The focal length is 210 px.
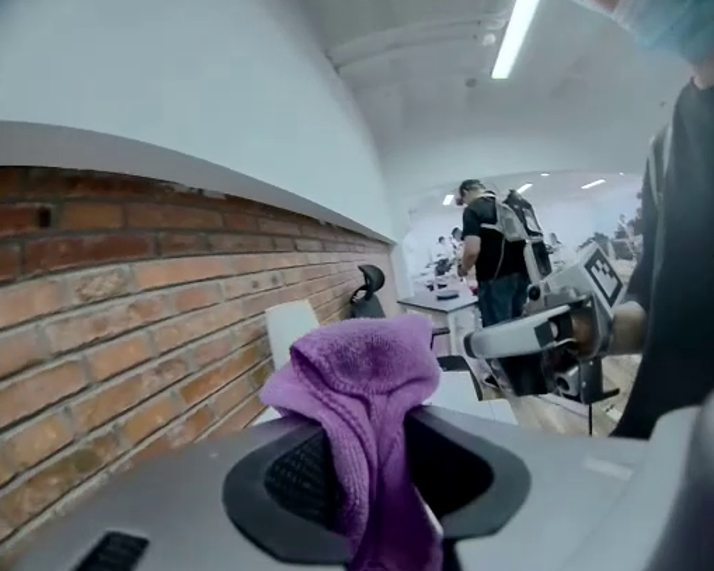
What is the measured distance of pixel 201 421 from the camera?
324mm

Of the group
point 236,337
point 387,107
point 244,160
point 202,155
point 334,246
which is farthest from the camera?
point 387,107

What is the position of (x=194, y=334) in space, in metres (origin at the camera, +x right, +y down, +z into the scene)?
(-0.333, 0.095, 0.369)

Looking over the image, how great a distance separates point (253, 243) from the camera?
22.95 inches

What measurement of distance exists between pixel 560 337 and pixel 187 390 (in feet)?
1.850

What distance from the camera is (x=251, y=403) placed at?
45.6cm

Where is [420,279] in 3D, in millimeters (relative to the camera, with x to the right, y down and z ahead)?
(1113, -107, 3650)

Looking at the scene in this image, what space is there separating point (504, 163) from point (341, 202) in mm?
2927

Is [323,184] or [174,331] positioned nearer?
[174,331]

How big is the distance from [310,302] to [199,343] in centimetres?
47.5

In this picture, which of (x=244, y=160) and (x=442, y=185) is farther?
(x=442, y=185)

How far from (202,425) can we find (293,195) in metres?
0.614

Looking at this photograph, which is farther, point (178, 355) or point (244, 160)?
point (244, 160)

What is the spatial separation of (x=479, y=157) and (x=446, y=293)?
2.174 metres

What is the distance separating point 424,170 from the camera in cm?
278.6

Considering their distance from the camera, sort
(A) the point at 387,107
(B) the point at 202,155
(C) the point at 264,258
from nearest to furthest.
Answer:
(B) the point at 202,155 < (C) the point at 264,258 < (A) the point at 387,107

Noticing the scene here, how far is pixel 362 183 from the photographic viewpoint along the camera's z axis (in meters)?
1.471

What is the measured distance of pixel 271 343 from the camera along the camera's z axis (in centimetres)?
49.9

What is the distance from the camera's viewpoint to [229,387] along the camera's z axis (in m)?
0.411

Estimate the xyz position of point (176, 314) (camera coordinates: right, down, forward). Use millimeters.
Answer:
(-351, 51, 342)

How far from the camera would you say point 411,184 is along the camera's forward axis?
2.866 m

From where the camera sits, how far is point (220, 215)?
48.3 centimetres

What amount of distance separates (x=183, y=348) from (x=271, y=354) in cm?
25.8
